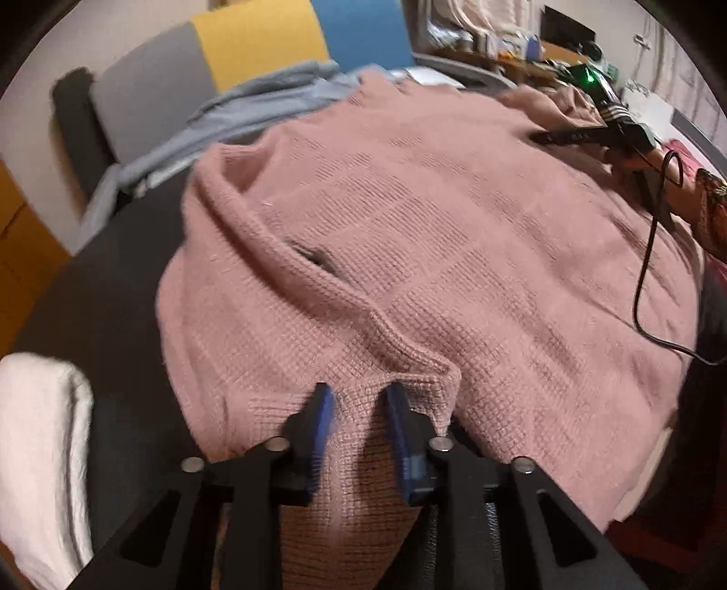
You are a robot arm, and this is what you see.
Input: Work out whether the spot at pixel 500,322 or the spot at pixel 515,183 is the more distant one.
Output: spot at pixel 515,183
Input: please estimate depth for the spot at pixel 525,251
[centimeters] Leave out the unit.
Output: 15.5
Input: So which is further, the spot at pixel 500,377 or the spot at pixel 314,337?
Output: spot at pixel 314,337
Input: Distance from camera: which is greater, the spot at pixel 345,406 or the spot at pixel 481,182?
Output: spot at pixel 481,182
